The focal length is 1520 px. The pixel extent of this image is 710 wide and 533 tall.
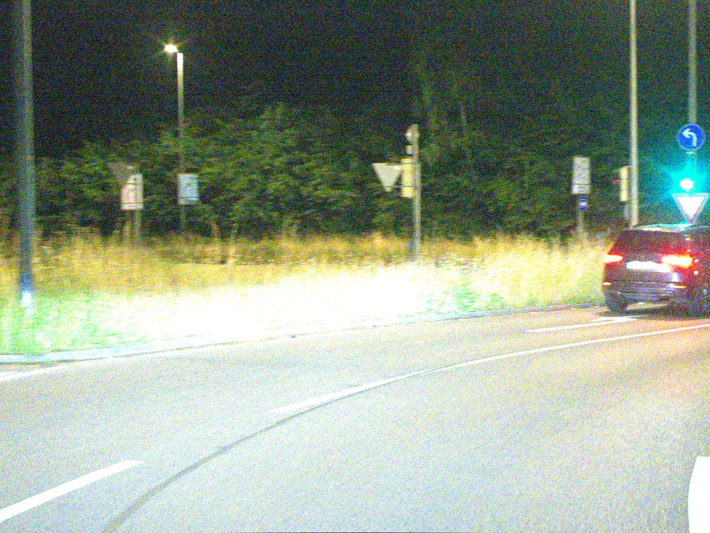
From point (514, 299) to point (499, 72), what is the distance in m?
45.9

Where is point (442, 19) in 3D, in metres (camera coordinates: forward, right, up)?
(68.58, 3.94, 11.05)

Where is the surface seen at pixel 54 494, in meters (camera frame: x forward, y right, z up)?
(8.63, -1.71, -1.29)

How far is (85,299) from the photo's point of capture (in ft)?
55.0

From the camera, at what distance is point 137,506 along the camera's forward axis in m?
8.34

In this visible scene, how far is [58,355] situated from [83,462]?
616cm

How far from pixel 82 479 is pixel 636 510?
10.7ft

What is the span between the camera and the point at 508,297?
25.3 m

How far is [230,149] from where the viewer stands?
258 ft

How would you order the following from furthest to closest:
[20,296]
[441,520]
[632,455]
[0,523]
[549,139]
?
[549,139], [20,296], [632,455], [441,520], [0,523]

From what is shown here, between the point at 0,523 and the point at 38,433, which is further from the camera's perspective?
the point at 38,433

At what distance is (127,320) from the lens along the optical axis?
16.9 m

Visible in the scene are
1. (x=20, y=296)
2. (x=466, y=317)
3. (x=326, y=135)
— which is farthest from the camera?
(x=326, y=135)

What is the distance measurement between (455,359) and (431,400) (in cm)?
393

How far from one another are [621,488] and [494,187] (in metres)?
60.2

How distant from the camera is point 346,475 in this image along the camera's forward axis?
956cm

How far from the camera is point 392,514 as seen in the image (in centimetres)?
812

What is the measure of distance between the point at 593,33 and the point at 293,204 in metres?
17.5

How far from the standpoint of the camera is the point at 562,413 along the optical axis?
13105mm

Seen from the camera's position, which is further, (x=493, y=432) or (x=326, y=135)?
(x=326, y=135)

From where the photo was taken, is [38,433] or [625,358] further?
[625,358]

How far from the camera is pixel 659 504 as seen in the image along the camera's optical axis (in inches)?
349

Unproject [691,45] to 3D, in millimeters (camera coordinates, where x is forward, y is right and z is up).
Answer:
(67383, 14896, 9719)
